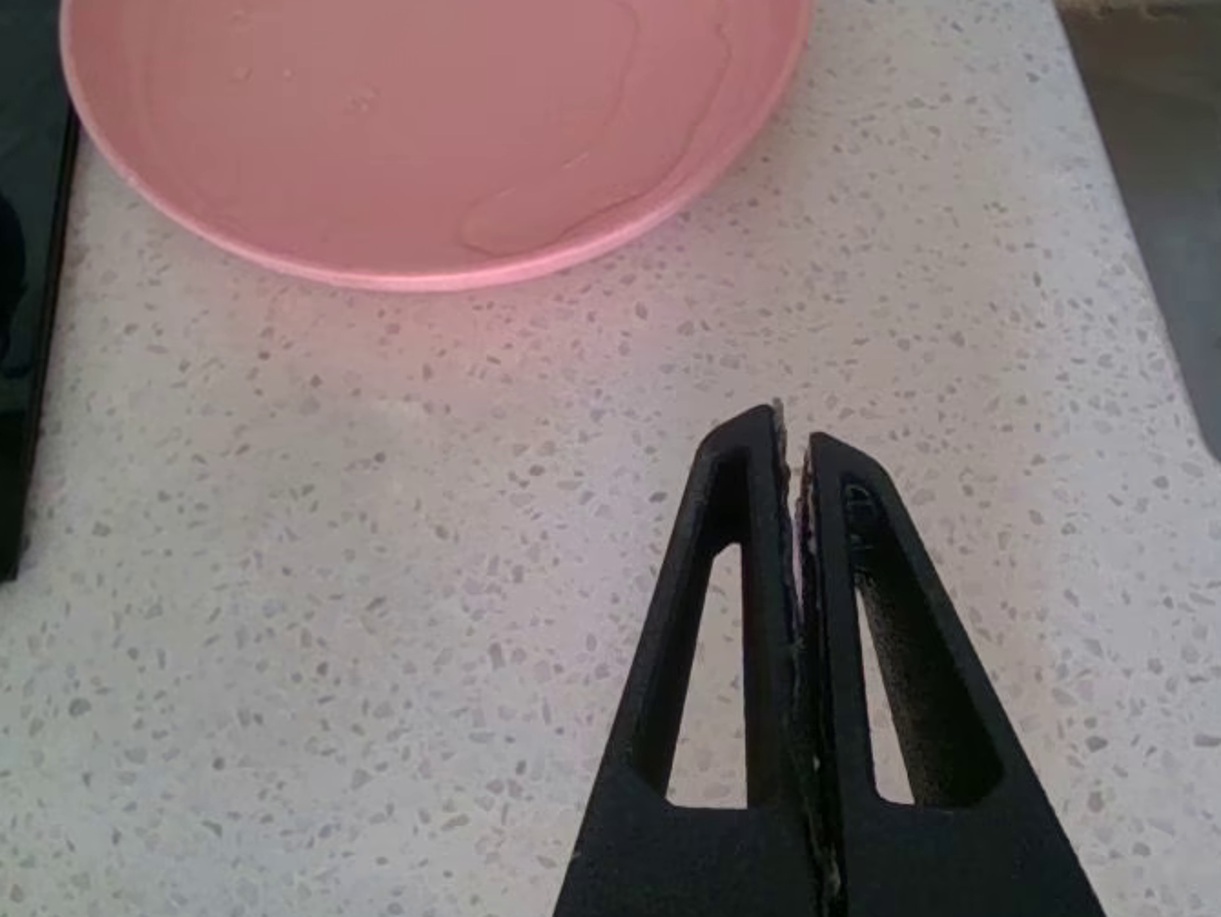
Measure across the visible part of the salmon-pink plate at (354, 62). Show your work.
True size ≈ 19.6 cm
Endpoints: (62, 62), (797, 62)
Size in pixels = 797 - 62 = 735 px
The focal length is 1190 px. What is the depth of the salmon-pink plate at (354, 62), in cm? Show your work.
Depth = focal length · true size / size in pixels = 1190 · 19.6 / 735 = 31.7 cm
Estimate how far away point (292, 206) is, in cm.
32.0
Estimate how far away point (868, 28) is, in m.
0.364
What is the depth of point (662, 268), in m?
0.323
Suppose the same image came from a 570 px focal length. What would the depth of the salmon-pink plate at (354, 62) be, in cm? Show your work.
Depth = focal length · true size / size in pixels = 570 · 19.6 / 735 = 15.2 cm
